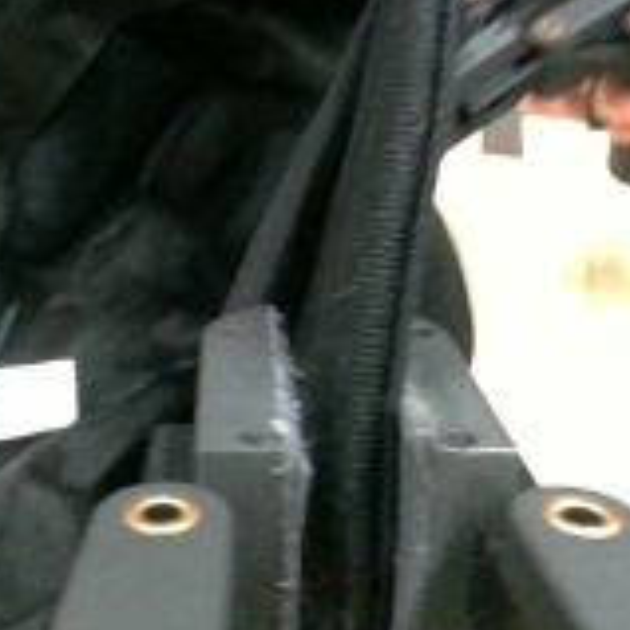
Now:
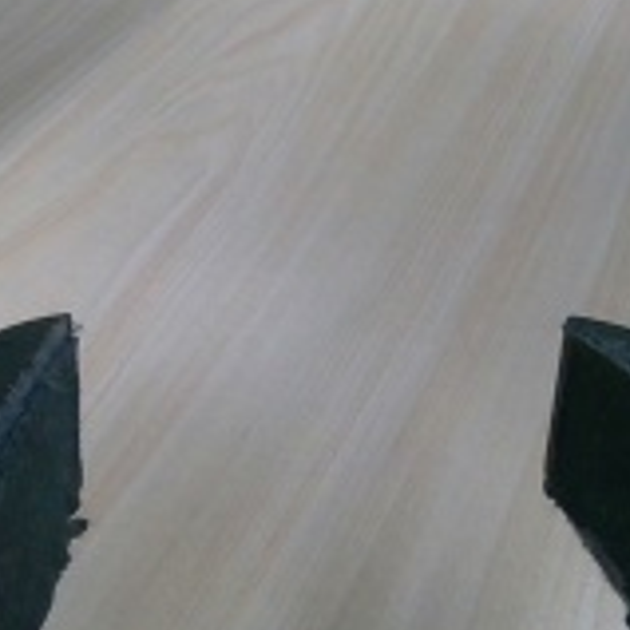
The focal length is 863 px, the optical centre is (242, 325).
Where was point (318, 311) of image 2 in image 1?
out of view
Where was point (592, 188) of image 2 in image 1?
out of view
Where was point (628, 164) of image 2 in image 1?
hidden
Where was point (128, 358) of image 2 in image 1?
out of view
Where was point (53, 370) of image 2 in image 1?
on the gripper
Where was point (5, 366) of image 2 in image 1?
on the gripper
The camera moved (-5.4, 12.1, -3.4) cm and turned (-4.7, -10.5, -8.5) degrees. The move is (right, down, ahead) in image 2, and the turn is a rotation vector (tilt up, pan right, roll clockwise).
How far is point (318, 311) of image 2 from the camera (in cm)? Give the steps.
Same point in image 1: out of view, so can't triangulate
Estimated depth ≈ 24.0 cm
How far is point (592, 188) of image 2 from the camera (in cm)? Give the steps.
Same point in image 1: out of view, so can't triangulate
Estimated depth ≈ 27.1 cm
